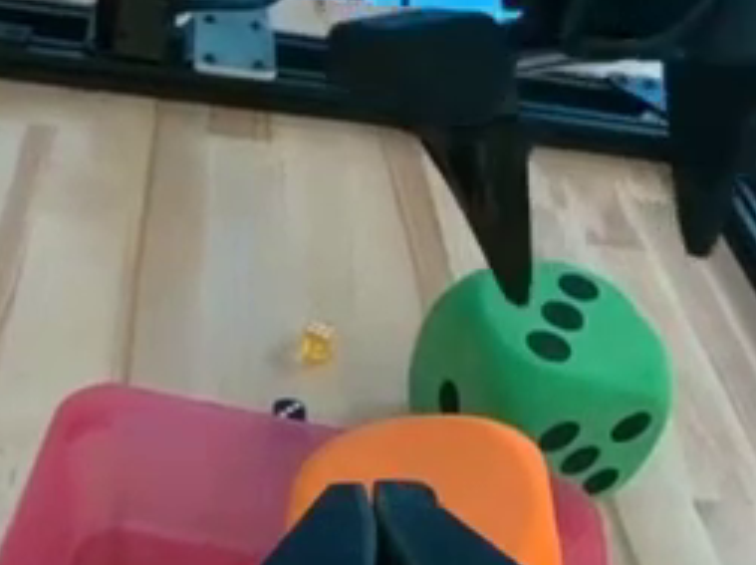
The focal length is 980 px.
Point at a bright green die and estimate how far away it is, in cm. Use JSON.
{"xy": [551, 366], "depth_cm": 35.6}
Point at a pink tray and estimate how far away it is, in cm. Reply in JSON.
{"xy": [144, 527], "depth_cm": 37.0}
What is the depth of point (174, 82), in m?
0.60
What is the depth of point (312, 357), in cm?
45.1
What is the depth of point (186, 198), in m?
0.53
